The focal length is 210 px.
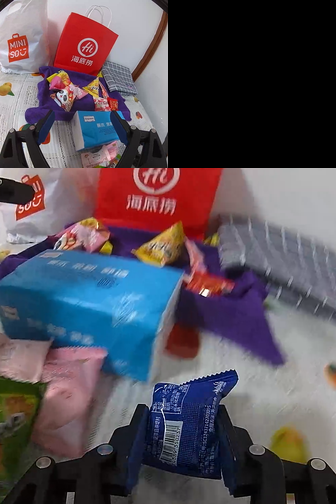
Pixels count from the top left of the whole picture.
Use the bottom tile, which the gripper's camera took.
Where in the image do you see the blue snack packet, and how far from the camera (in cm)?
[186,424], 9.6 cm

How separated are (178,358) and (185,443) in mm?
92

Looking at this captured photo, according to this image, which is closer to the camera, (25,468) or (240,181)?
(25,468)

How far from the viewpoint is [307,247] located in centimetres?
38.3

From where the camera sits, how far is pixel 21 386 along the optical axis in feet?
0.28

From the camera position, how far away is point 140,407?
0.11m

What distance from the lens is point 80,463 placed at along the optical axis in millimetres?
64

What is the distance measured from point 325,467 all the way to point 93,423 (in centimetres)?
13.0

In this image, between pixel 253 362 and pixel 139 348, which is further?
pixel 253 362

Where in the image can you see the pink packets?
(65, 391)

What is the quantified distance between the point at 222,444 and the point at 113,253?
1.074ft

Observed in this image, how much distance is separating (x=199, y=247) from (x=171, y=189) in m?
0.12

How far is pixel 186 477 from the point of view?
0.10 m

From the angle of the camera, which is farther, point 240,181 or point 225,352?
point 240,181

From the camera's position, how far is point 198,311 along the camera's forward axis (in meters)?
0.20

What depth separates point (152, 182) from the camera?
303 mm

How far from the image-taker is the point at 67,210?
13.17 inches

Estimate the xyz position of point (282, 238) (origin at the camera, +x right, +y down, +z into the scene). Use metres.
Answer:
(0.255, -0.233, 0.389)

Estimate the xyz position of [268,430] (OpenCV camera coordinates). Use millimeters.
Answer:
(76, 71, 134)
